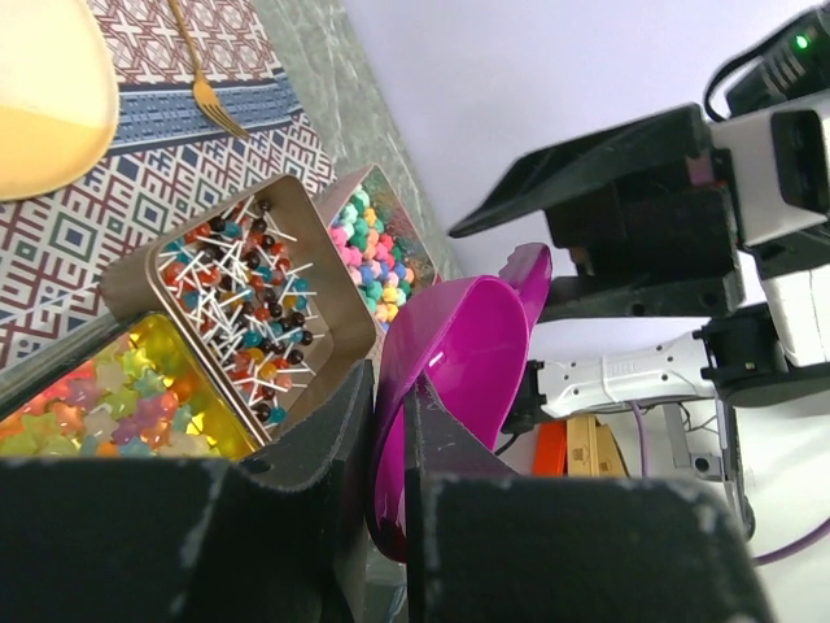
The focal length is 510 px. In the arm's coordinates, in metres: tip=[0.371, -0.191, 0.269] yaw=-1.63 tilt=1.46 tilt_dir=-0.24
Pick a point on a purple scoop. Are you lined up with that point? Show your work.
Purple scoop: at (485, 344)
Going straight down, the gripper lands at: (15, 458)
Gap right in the image: about 0.033 m
Gap up in the image: about 0.019 m
Image right, in the arm's axes = (cos(yaw), sin(yaw)) = (cos(-1.63), sin(-1.63)) = (-0.059, -0.998)
Image up, in the arm's axes = (-sin(yaw), cos(yaw)) = (0.998, -0.059)
Move = gap right * image right + gap up * image up = 0.033 * (-0.059, -0.998) + 0.019 * (0.998, -0.059) = (0.017, -0.034) m
Target = tip + move = (0.371, -0.191) + (0.017, -0.034) = (0.388, -0.225) m
Length of the move = sqrt(0.017^2 + (-0.034)^2) = 0.038 m
Lined up (within 0.02 m)? 0.038 >= 0.02, so no
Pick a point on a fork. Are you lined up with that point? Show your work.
Fork: at (209, 103)
Going straight down, the gripper lands at: (15, 458)
Gap right in the image: about 0.045 m
Gap up in the image: about 0.317 m
Image right, in the arm's axes = (cos(yaw), sin(yaw)) = (cos(-1.63), sin(-1.63)) = (-0.059, -0.998)
Image up, in the arm's axes = (-sin(yaw), cos(yaw)) = (0.998, -0.059)
Move = gap right * image right + gap up * image up = 0.045 * (-0.059, -0.998) + 0.317 * (0.998, -0.059) = (0.314, -0.064) m
Target = tip + move = (0.371, -0.191) + (0.314, -0.064) = (0.685, -0.255) m
Length of the move = sqrt(0.314^2 + (-0.064)^2) = 0.320 m
Lined up (within 0.02 m)? 0.320 >= 0.02, so no
